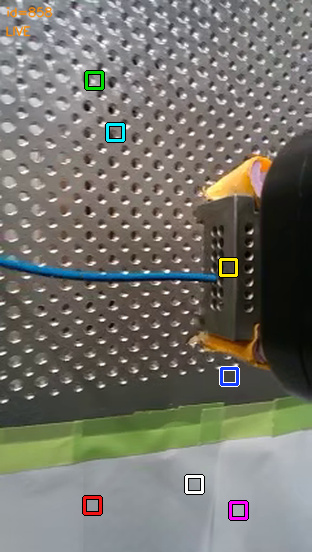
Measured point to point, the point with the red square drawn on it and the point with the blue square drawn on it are 18 centimetres apart.
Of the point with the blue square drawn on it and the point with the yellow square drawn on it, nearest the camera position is the point with the yellow square drawn on it.
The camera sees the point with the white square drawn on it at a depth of 41 centimetres.
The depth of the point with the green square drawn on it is 31 centimetres.
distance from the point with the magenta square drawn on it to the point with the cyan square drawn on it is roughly 42 centimetres
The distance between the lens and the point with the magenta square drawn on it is 44 centimetres.
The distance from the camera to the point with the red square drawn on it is 36 centimetres.
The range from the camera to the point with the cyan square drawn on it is 32 centimetres.
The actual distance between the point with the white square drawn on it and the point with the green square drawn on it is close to 39 centimetres.
